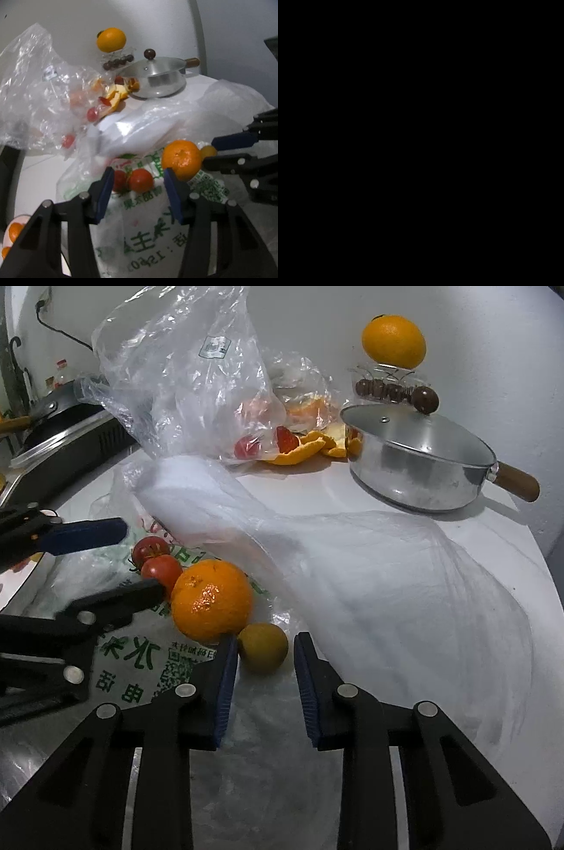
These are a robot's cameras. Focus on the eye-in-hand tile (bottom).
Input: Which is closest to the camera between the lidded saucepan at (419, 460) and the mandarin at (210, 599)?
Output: the mandarin
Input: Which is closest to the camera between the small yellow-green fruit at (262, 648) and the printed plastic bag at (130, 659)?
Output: the small yellow-green fruit
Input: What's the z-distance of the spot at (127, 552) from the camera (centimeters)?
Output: 19.7 cm
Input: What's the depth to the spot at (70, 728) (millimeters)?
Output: 97 mm
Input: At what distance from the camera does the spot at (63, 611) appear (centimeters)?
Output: 8.5 cm
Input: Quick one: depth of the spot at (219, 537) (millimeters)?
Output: 134 mm
